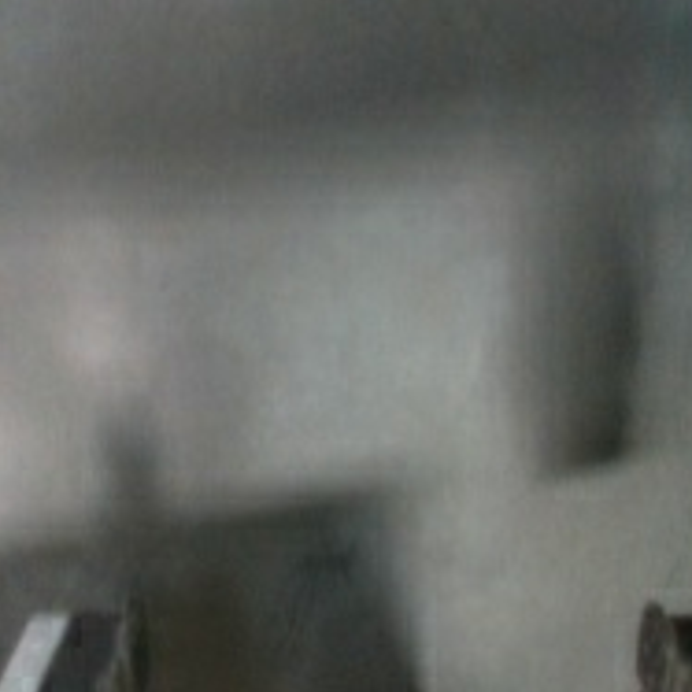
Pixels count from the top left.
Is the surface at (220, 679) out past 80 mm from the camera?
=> Yes
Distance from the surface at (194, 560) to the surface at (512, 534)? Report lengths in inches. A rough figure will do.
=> 2 in
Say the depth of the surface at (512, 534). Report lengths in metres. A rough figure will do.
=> It's 0.10 m away.
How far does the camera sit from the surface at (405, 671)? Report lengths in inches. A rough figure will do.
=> Depth: 4 in.
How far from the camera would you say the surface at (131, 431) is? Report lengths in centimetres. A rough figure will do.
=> Roughly 9 cm from the viewpoint.
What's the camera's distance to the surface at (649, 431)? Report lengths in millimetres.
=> Roughly 93 mm.
